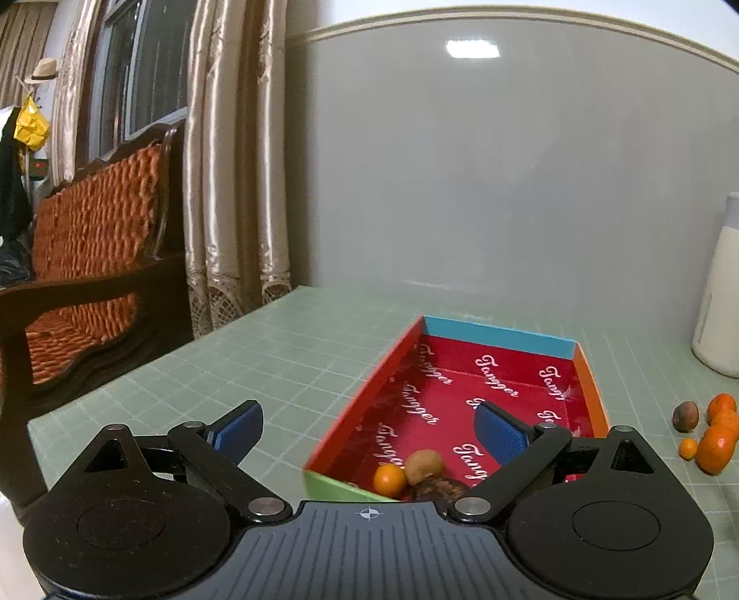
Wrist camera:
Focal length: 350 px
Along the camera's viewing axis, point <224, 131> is 21.9 in out.
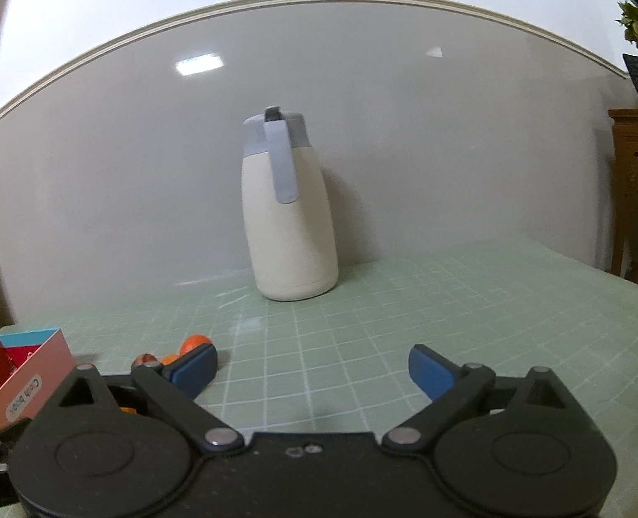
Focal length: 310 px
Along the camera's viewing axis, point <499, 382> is 3.2 in out.
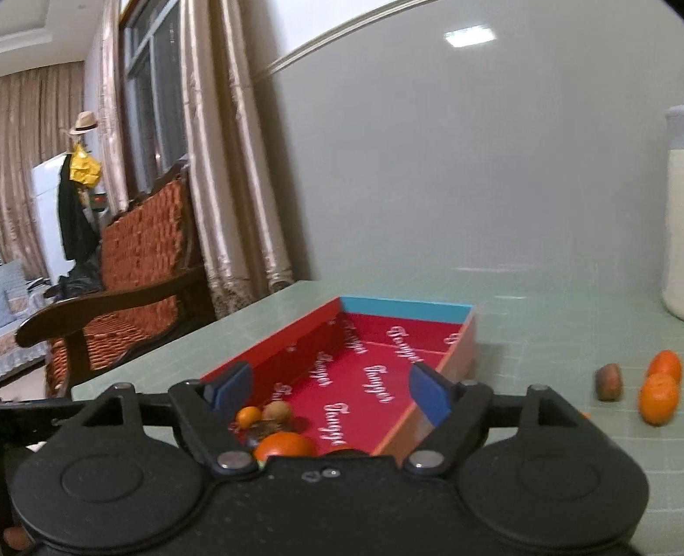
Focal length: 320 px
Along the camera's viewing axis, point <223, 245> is 28.3 in out.
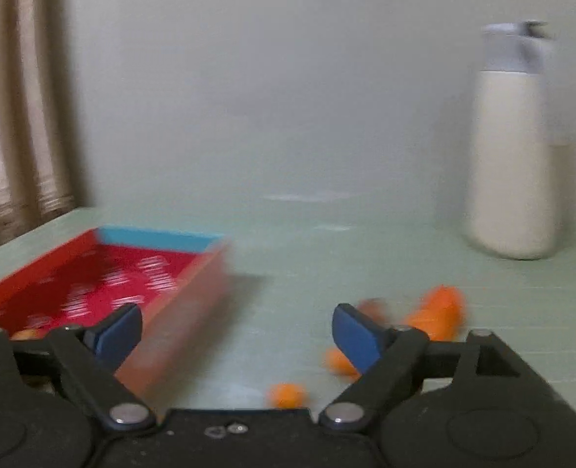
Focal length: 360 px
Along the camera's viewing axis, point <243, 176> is 23.2 in out.
